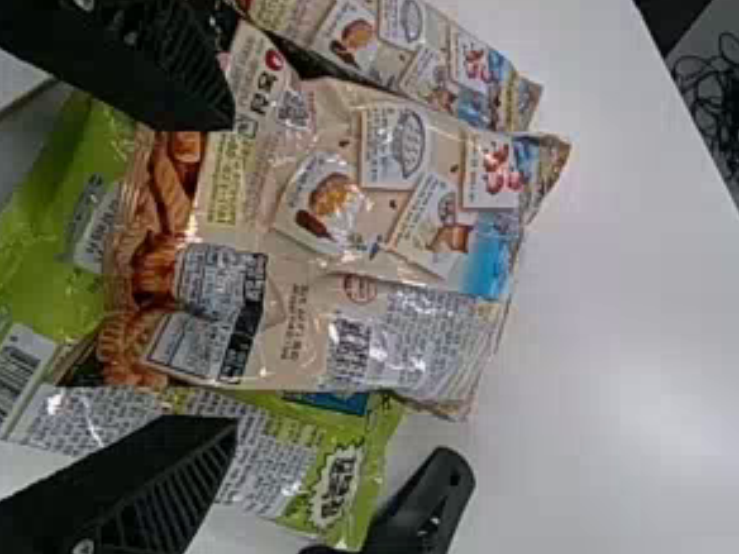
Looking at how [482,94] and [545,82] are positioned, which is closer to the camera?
[482,94]

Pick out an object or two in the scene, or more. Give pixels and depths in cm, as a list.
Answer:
- green bag (327, 484): 31.4 cm

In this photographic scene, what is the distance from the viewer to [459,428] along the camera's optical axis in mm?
398

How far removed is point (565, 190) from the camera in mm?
432

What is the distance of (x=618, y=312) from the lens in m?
0.469

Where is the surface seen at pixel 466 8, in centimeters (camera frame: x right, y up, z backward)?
(6.9, 18.9, -37.9)

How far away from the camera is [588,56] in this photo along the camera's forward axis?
43.5cm

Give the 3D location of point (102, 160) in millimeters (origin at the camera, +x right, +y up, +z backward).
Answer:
(-108, 48, -239)

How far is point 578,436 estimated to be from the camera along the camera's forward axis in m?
0.453

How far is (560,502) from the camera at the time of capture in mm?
449

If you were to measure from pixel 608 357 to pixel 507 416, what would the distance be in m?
0.121

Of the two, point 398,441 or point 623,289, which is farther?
point 623,289

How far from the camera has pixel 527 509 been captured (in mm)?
432

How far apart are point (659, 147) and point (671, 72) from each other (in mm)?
1349

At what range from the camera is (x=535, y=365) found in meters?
0.427

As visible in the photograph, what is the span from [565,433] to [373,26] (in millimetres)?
348

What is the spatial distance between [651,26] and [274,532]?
5.601 ft

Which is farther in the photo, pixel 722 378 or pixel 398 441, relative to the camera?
pixel 722 378
